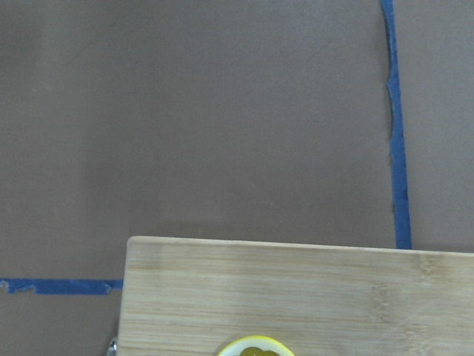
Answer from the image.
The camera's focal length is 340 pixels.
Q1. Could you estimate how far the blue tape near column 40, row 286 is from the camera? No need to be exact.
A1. 233 mm or so.

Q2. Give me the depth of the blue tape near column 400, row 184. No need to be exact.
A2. About 235 mm.

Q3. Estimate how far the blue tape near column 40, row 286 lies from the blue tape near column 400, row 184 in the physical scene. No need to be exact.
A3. Roughly 255 mm in a straight line.

